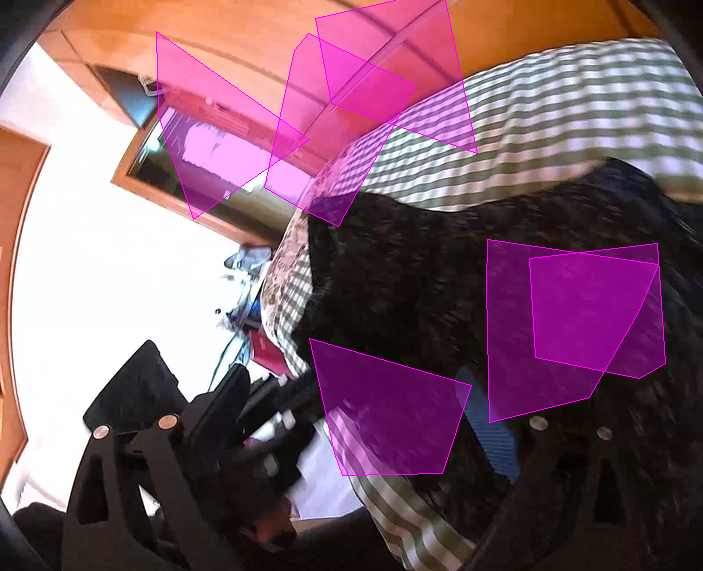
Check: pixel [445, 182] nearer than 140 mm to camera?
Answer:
Nope.
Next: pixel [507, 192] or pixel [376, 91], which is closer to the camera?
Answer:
Measured from the camera, the closer of pixel [507, 192] and pixel [376, 91] is pixel [507, 192].
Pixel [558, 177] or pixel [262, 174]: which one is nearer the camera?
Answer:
Of pixel [558, 177] and pixel [262, 174], the lower depth value goes to pixel [558, 177].
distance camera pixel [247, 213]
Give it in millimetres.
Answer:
The estimated depth of pixel [247, 213] from the camera is 3643 mm.
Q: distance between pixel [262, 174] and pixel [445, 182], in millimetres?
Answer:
Measured in 3D, the distance from pixel [262, 174] to pixel [445, 182] is 3747 mm.
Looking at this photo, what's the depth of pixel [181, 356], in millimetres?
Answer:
The distance between the camera and pixel [181, 356] comes out to 2037 mm.
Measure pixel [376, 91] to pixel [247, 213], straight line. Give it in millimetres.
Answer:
distance from pixel [376, 91] to pixel [247, 213] is roughly 3542 mm
